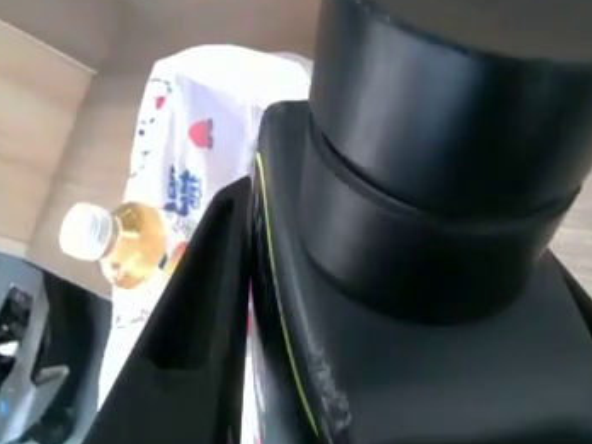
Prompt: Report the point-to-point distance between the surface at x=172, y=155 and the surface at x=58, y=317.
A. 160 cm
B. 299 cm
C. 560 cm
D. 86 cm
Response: A. 160 cm

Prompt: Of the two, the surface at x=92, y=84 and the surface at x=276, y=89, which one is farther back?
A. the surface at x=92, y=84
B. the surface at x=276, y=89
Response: A. the surface at x=92, y=84

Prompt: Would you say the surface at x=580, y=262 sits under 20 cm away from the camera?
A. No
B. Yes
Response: A. No

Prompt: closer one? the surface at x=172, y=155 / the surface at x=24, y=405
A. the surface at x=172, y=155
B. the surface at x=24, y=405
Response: A. the surface at x=172, y=155

